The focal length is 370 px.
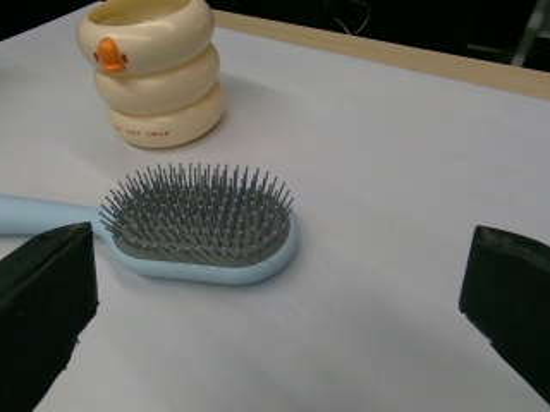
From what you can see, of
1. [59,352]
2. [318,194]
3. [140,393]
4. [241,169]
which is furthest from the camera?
[241,169]

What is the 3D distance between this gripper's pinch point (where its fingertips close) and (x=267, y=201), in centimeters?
11.0

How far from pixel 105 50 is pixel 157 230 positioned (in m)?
0.131

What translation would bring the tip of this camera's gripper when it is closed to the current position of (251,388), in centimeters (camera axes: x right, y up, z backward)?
(-0.9, -8.0, -6.3)

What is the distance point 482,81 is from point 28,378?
0.440m

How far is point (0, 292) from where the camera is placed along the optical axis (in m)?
0.057

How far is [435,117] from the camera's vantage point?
32.1cm

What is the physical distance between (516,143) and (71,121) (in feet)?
1.264

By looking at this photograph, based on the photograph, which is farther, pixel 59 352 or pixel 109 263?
pixel 109 263

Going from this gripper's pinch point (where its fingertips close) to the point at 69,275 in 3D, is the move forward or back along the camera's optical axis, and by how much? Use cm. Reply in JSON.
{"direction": "back", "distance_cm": 4.0}

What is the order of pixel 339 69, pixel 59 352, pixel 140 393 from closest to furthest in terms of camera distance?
pixel 59 352
pixel 140 393
pixel 339 69

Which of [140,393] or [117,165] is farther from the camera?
[117,165]

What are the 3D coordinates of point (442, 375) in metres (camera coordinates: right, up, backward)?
(0.077, -0.078, -0.179)

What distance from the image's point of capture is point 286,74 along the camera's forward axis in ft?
1.275

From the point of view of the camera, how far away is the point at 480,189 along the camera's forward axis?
262mm

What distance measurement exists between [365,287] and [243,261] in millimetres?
69

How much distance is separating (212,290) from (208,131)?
0.161m

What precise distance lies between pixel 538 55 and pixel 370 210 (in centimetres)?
172.9

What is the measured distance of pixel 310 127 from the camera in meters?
0.321

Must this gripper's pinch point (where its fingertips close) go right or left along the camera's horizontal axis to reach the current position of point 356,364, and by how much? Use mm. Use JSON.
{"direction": "right", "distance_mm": 40}

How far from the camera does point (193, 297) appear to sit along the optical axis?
210 millimetres

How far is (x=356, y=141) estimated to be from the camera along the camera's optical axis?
30.5 centimetres

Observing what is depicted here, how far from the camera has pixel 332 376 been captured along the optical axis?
0.588 feet

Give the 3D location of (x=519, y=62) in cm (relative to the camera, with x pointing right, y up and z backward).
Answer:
(85.9, 50.7, -139.4)

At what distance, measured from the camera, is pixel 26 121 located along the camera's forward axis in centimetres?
35.5

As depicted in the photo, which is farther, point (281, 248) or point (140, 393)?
point (281, 248)

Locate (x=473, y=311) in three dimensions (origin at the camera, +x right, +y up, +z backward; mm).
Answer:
(43, -23, -86)
